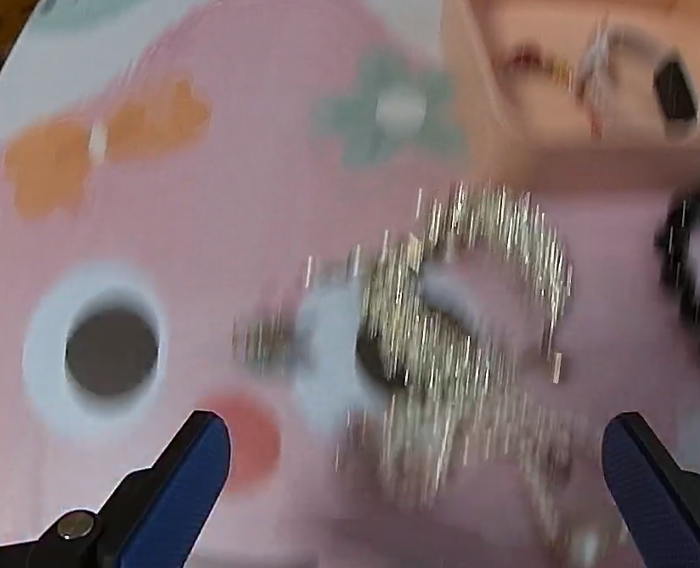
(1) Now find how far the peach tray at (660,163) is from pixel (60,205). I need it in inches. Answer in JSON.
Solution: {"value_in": 9.7}
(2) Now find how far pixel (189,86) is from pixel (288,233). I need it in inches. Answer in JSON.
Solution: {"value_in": 3.8}
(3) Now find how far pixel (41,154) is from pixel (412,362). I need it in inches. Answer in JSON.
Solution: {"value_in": 7.9}
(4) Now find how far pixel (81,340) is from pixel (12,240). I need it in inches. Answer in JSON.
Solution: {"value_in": 2.7}
